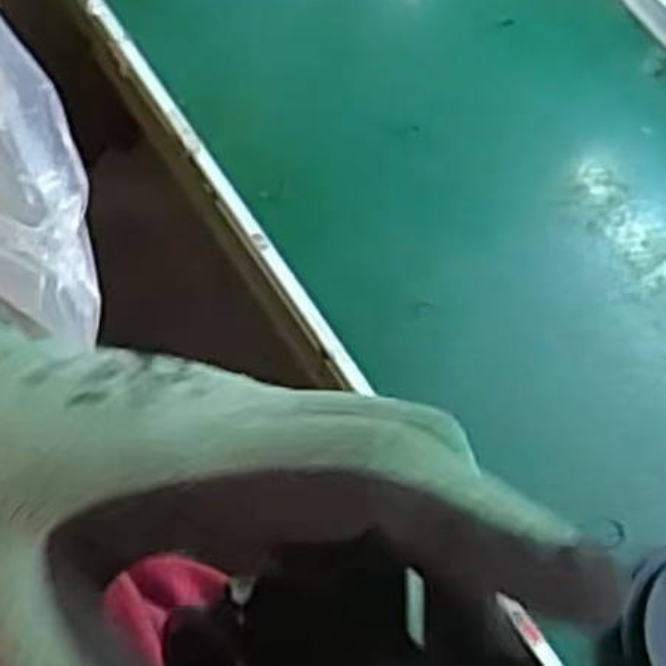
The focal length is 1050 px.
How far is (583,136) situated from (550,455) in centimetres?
23.8

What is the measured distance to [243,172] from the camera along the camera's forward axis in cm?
73.4

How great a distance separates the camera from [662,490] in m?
0.634

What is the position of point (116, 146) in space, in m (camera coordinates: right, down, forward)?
(-0.218, -0.186, 1.063)

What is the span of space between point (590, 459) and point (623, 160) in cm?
22.3

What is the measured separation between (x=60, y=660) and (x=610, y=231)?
1.937 ft

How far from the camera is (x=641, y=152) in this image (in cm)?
74.9

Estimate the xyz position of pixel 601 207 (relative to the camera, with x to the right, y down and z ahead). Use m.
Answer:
(0.179, -0.083, 0.720)

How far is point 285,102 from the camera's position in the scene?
0.756 meters

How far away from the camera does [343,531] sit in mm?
211

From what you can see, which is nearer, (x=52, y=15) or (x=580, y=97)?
(x=580, y=97)

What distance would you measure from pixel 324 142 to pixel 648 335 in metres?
0.253

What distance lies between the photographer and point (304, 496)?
0.674 ft

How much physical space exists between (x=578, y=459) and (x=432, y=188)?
21.0 cm

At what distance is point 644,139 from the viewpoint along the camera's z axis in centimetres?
75.6

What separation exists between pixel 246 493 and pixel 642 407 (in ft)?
1.630

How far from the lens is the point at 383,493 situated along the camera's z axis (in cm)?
20.2

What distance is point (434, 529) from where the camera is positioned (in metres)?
0.205

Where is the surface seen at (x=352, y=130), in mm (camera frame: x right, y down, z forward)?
(13, -139, 739)
